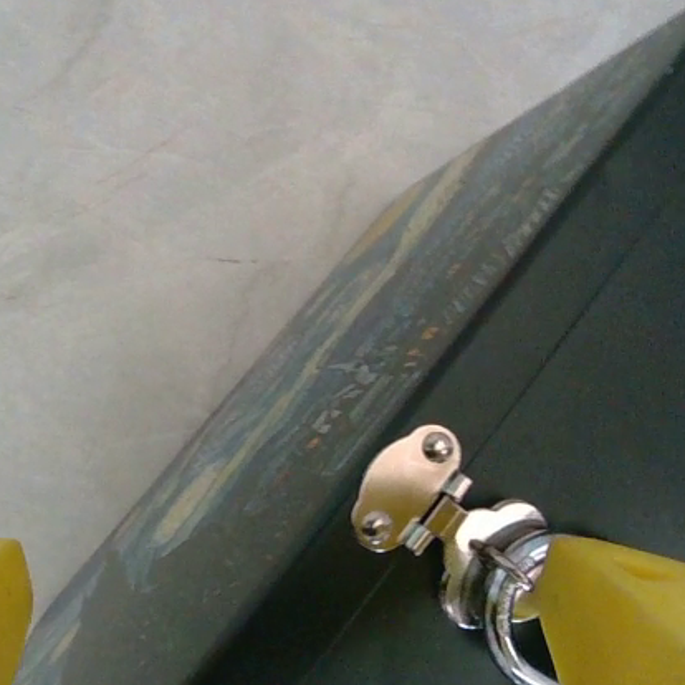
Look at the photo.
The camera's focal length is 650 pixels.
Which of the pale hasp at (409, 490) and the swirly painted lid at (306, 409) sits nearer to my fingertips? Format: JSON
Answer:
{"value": "pale hasp"}
